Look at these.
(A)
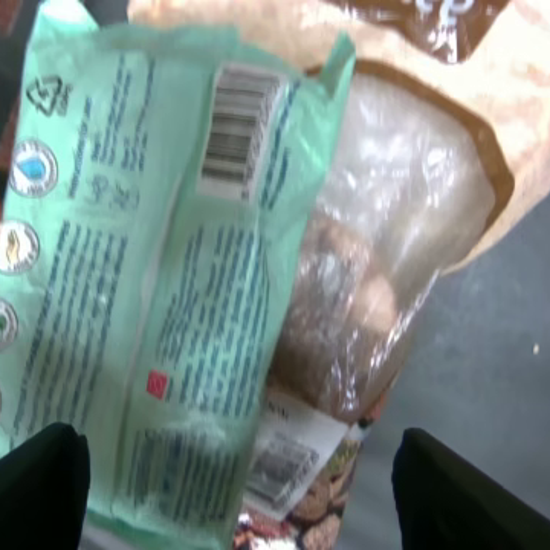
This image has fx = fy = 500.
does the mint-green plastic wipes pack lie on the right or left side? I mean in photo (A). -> left
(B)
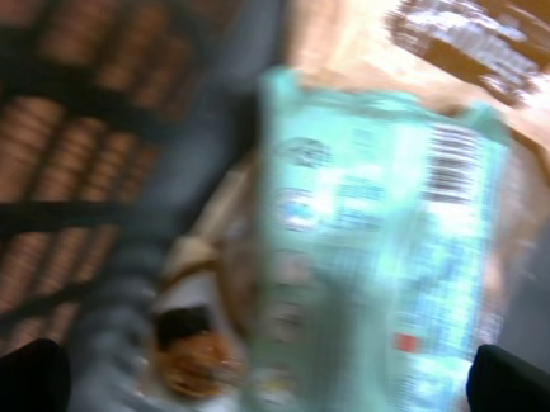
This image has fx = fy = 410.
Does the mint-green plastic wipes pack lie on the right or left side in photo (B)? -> right
